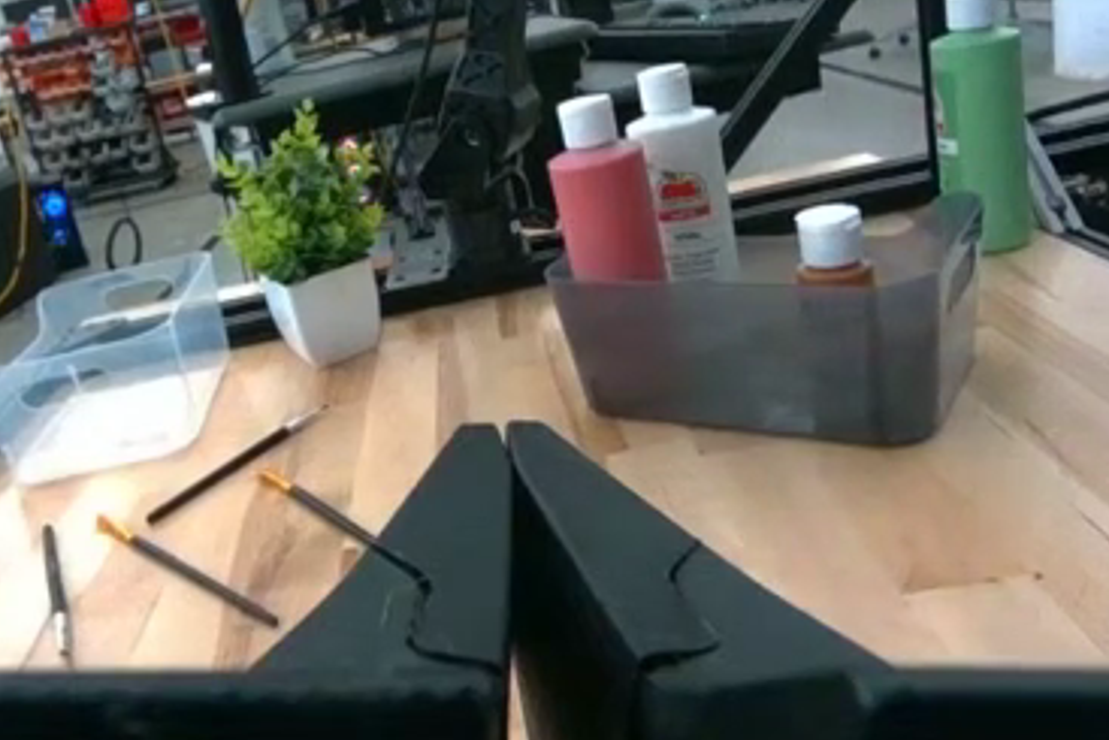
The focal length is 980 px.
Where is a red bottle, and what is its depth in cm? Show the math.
Pixel: (602, 188)
Endpoints: (582, 97), (621, 280)
Apparent size = √((621 - 582)² + (280 - 97)²) = 187 px
Real size ≈ 9.7 cm
Distance = focal length × real size / apparent size = 980 × 9.7 / 187 = 50.8 cm
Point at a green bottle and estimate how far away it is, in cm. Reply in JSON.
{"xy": [980, 52], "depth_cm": 58.1}
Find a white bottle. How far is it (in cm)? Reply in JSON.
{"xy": [678, 131], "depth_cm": 52.9}
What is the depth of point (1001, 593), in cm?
33.8
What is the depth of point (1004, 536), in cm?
36.7
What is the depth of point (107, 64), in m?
4.575
